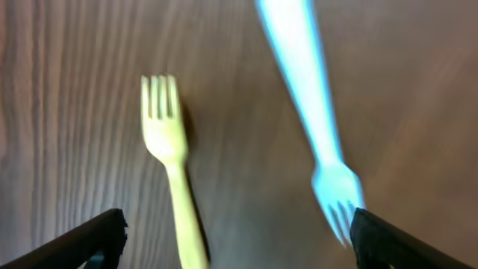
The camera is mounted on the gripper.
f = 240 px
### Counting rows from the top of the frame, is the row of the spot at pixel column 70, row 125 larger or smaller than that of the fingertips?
The row number is smaller for the spot at pixel column 70, row 125.

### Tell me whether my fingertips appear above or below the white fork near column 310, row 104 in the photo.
In the photo, the fingertips are below the white fork near column 310, row 104.

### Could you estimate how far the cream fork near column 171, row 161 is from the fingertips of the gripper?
Around 7.1 cm, I'd say.

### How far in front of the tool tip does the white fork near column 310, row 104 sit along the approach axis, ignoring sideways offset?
That'd be 5.9 cm.

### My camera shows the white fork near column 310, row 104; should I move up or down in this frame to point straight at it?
Move up in the image.

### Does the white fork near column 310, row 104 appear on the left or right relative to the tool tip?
Right, as far as I can tell.

